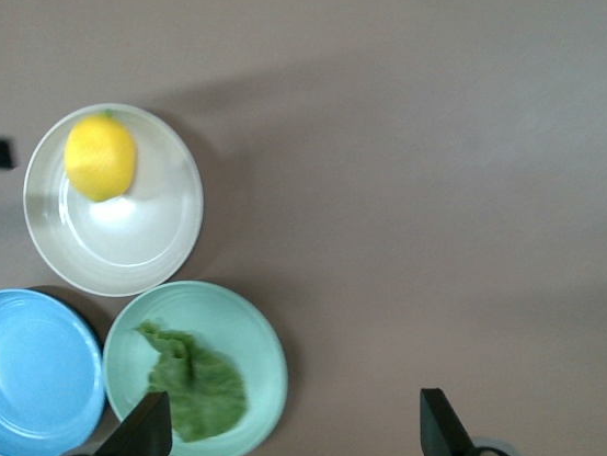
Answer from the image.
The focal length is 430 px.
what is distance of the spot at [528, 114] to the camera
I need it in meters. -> About 0.393 m
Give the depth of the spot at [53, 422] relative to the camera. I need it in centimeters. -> About 48.5 cm
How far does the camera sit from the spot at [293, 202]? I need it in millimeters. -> About 434 mm
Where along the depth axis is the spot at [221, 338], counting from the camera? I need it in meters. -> About 0.449 m
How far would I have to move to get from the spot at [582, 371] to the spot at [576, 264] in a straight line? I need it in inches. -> About 4.2 in
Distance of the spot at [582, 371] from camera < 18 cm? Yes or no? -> No
